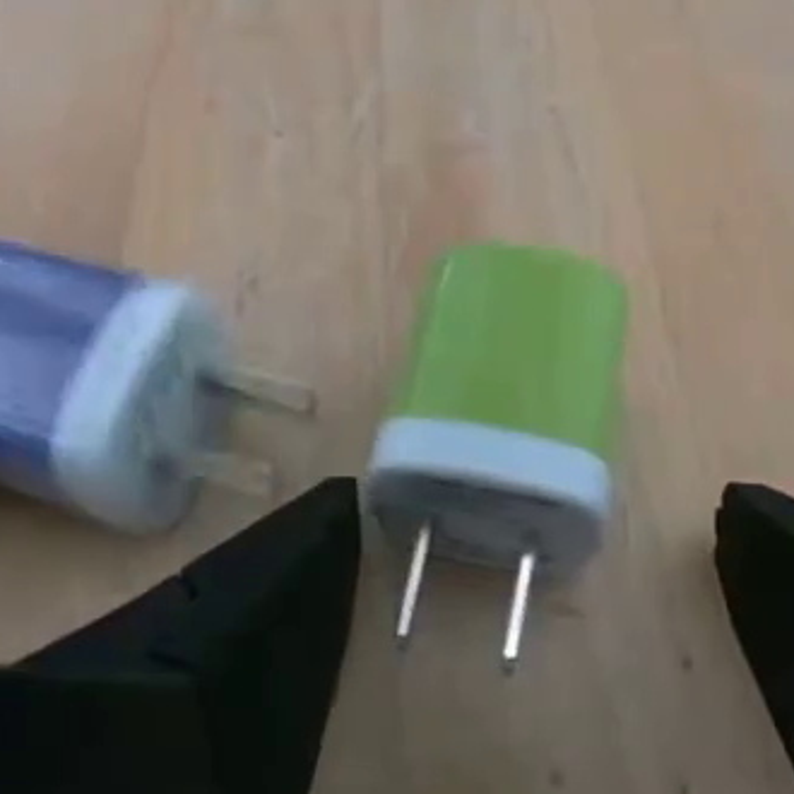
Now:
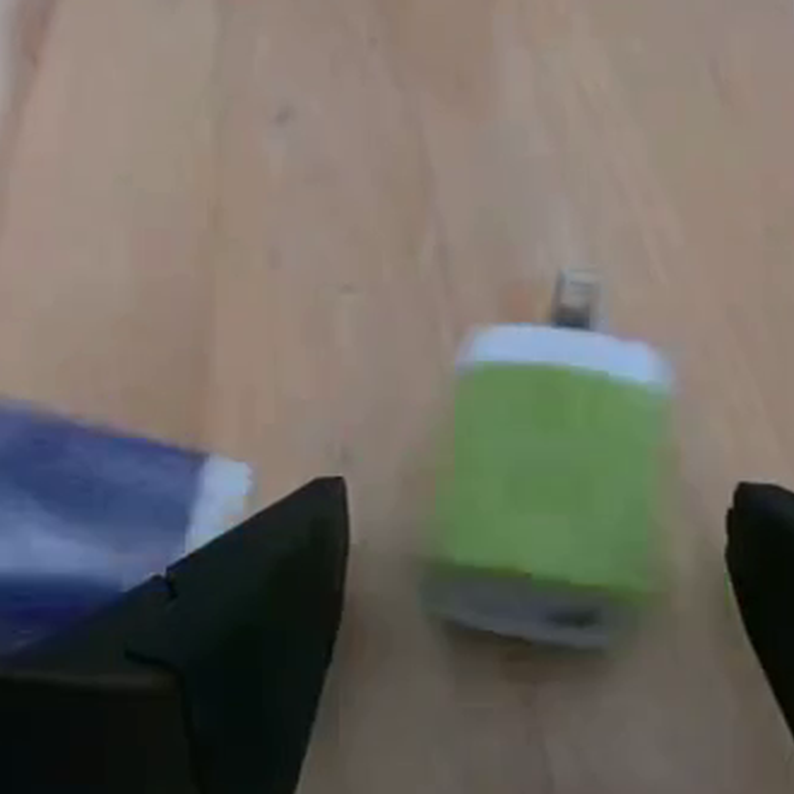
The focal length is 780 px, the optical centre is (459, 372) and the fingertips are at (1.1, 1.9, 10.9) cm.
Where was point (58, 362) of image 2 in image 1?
out of view
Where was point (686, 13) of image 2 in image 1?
out of view
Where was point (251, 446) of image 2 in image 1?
[166, 261]
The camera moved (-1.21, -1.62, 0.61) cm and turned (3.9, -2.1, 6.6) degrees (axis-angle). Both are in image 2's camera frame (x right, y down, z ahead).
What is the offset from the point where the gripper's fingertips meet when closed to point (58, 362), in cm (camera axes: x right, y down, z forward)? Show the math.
Same point in image 1: out of view, so can't triangulate
Depth: about 14.1 cm
Right of the camera = (x - centre x) * depth / focal length = (58 - 459) * 14.1 / 780 = -7.2 cm
Down from the camera = (y - centre y) * depth / focal length = (362 - 372) * 14.1 / 780 = -0.2 cm
Offset = (right, down, depth) - fingertips = (-7.2, -0.2, 14.1) - (1.1, 1.9, 10.9) = (-8.3, -2.1, 3.2) cm
Would the fingertips close on that exact spot? no
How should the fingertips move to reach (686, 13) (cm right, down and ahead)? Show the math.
Same point in image 1: out of view, so can't triangulate
Depth: about 18.5 cm
Right of the camera = (x - centre x) * depth / focal length = (686 - 459) * 18.5 / 780 = 5.4 cm
Down from the camera = (y - centre y) * depth / focal length = (13 - 372) * 18.5 / 780 = -8.5 cm
Offset = (right, down, depth) - fingertips = (5.4, -8.5, 18.5) - (1.1, 1.9, 10.9) = (4.3, -10.4, 7.6) cm
Would the fingertips close on that exact spot? no
